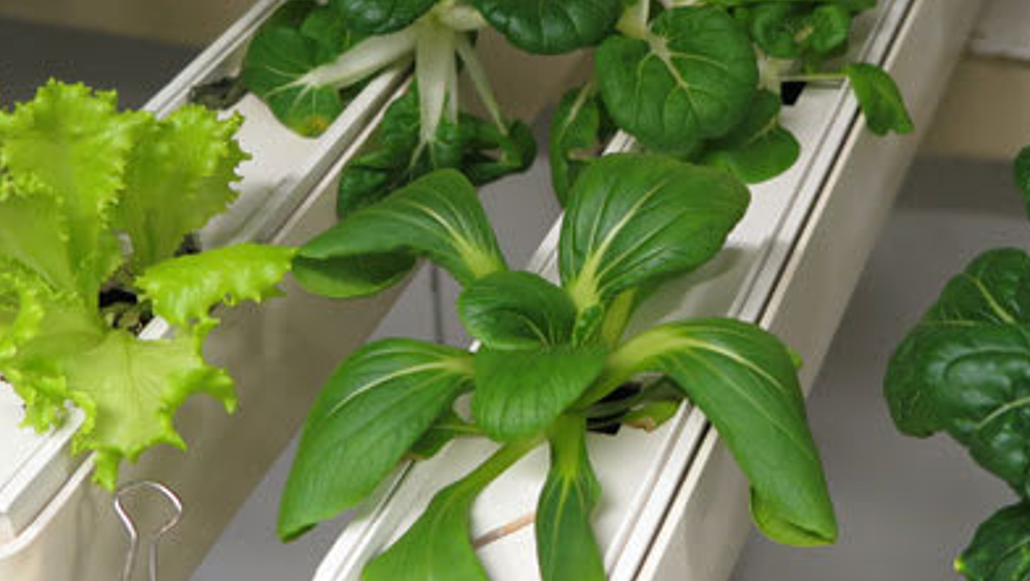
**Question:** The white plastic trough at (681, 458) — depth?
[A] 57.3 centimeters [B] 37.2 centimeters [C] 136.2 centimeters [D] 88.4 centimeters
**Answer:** [D] 88.4 centimeters

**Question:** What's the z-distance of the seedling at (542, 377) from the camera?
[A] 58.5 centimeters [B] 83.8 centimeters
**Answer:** [B] 83.8 centimeters

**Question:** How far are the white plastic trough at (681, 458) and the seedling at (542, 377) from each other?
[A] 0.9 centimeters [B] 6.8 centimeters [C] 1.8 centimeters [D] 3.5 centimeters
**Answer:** [B] 6.8 centimeters

